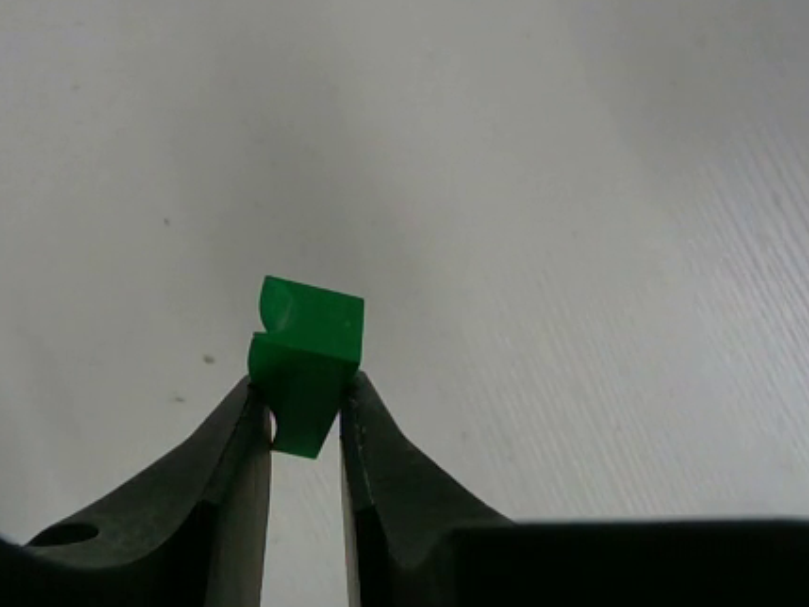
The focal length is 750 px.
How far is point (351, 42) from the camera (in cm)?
32.7
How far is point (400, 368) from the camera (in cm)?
33.2
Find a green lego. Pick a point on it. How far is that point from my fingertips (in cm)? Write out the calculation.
Where the fingertips would meet: pixel (307, 390), depth: about 14.9 cm
Green lego: pixel (302, 362), depth: about 12.9 cm
Forward = object depth - fingertip depth = 12.9 - 14.9 = -2.0 cm
Right of the fingertips: about 0.0 cm
Down from the fingertips: about -0.7 cm
Total distance = sqrt(forward^2 + right^2 + down^2) = sqrt((-2.0)^2 + 0.0^2 + (-0.7)^2) = 2.1 cm
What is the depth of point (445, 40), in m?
0.31
